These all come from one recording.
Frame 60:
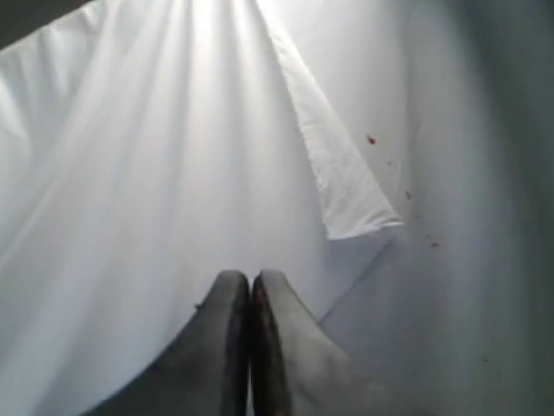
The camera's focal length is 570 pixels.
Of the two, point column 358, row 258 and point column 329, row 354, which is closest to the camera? point column 329, row 354
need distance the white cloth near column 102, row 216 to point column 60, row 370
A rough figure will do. 0.3 m
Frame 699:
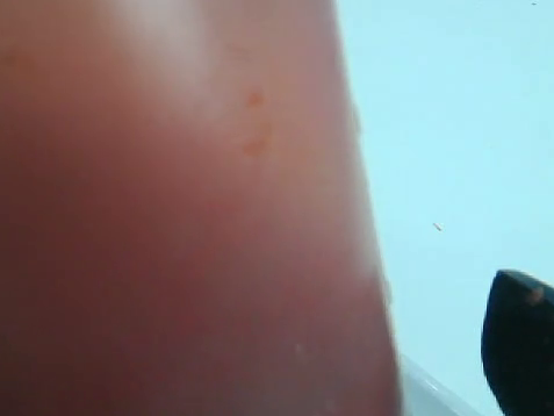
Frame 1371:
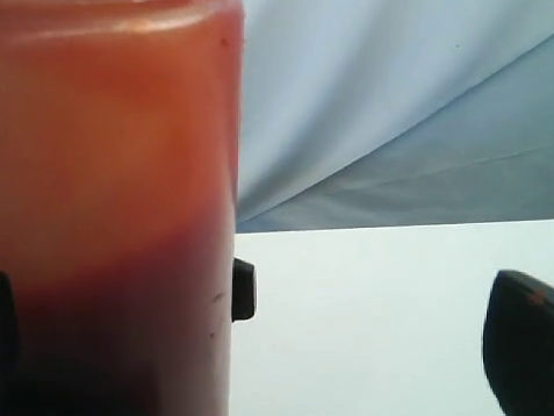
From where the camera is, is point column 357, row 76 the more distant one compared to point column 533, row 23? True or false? true
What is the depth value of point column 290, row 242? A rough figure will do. 0.7 m
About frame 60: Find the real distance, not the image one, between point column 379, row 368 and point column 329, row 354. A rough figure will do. 1.2 m
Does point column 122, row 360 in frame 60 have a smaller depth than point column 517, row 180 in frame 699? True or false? false
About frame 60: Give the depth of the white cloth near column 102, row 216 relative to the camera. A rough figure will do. 1.2 m
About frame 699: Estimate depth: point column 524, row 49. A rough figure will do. 0.4 m
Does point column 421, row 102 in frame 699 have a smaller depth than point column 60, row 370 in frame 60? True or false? true
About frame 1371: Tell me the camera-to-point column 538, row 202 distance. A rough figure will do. 1.1 m
